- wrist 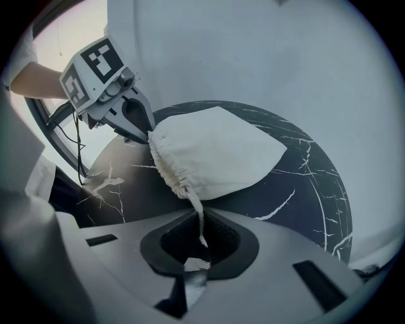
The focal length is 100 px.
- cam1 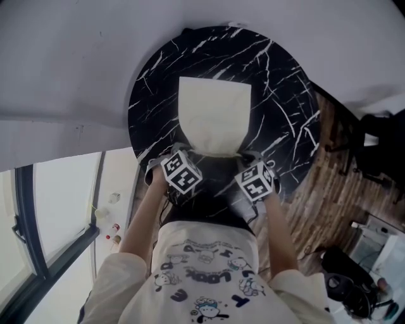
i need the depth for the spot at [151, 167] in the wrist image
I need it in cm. 17.3
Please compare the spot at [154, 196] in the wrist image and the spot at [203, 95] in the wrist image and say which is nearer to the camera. spot at [154, 196] in the wrist image
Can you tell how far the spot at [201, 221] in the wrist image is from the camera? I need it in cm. 9.4
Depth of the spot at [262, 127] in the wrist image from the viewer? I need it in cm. 27.9
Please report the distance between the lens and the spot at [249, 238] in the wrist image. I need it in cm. 4.6
